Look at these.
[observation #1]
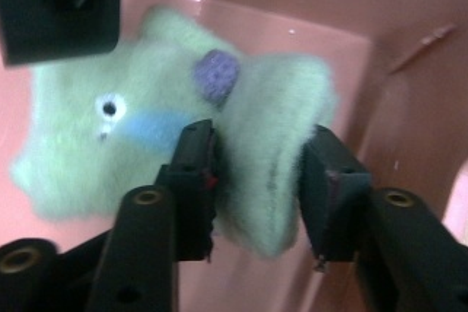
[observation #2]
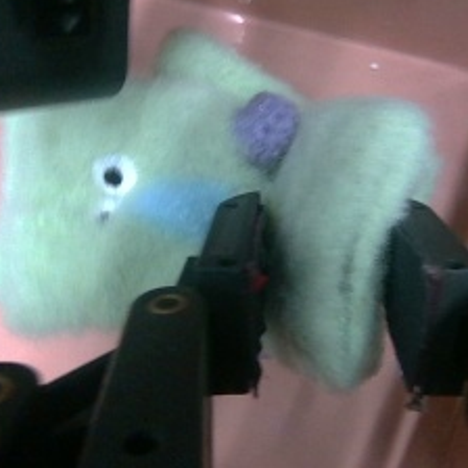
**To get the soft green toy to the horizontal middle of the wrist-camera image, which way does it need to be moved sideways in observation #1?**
right

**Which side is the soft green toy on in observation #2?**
left

